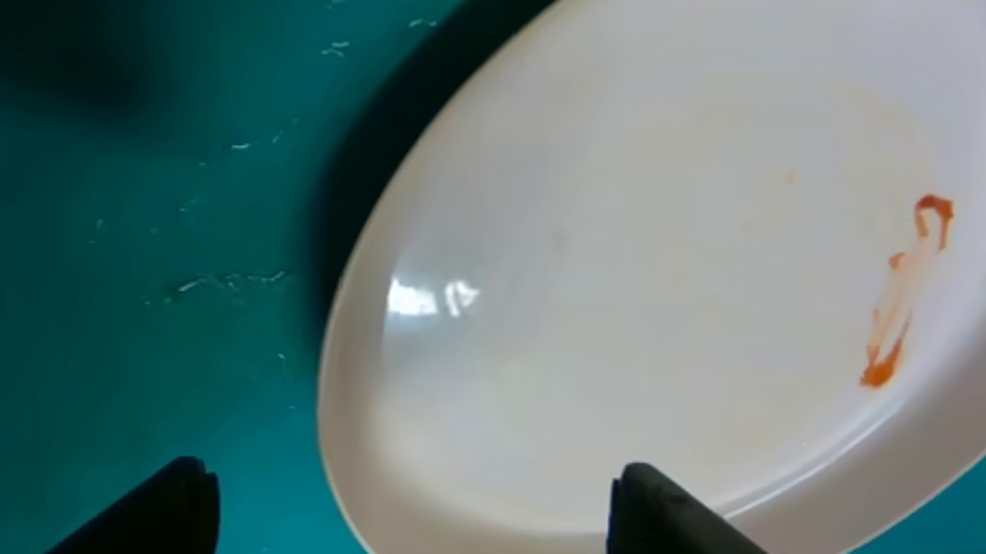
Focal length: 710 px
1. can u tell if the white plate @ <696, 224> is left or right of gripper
right
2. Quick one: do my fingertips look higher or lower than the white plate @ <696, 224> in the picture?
lower
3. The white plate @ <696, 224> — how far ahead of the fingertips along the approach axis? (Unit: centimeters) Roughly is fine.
7
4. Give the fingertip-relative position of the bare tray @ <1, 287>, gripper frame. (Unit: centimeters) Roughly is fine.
8 to the left / 1 up / 4 forward
